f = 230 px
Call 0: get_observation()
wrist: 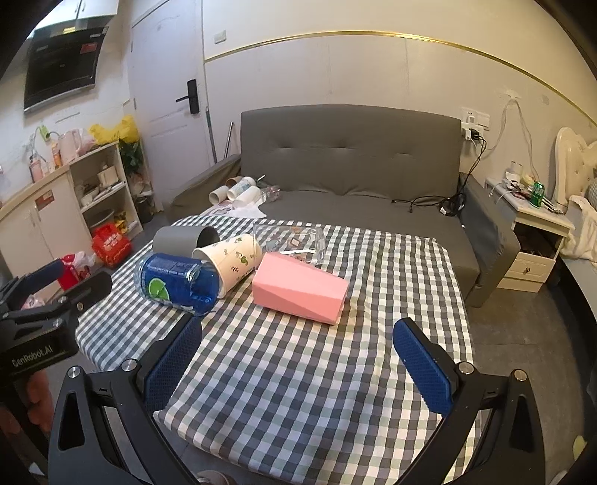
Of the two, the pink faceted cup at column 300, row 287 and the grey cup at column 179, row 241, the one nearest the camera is the pink faceted cup.
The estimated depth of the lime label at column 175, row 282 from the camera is 24 cm.
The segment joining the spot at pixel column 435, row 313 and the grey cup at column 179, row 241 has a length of 37 cm.
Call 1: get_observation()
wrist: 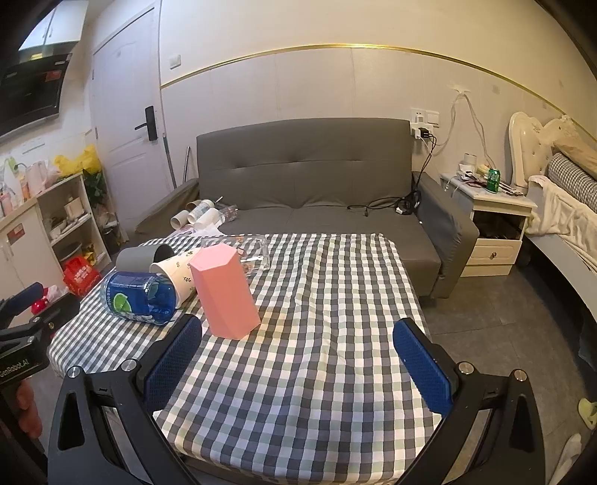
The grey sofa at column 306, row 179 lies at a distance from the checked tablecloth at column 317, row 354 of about 101 cm.
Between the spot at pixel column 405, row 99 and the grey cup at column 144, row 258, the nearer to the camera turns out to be the grey cup at column 144, row 258.
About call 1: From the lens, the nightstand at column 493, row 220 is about 89 cm away.
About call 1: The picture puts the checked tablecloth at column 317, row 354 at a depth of 22 cm.
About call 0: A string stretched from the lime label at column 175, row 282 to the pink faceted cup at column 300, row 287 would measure 15 cm.
